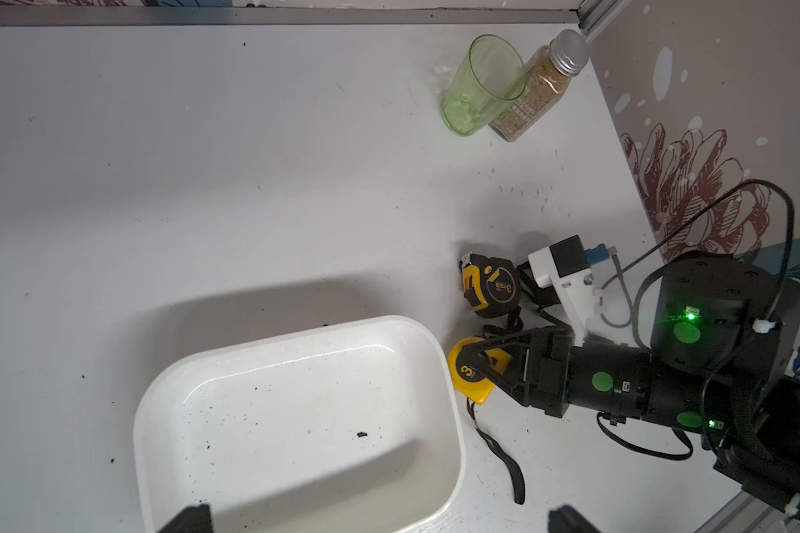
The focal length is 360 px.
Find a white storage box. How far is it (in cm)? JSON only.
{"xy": [454, 446], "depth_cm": 32.5}
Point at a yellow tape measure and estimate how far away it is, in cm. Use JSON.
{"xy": [471, 372], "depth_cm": 37.3}
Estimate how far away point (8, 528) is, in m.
0.265
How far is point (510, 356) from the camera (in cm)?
34.4
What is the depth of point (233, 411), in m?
0.323
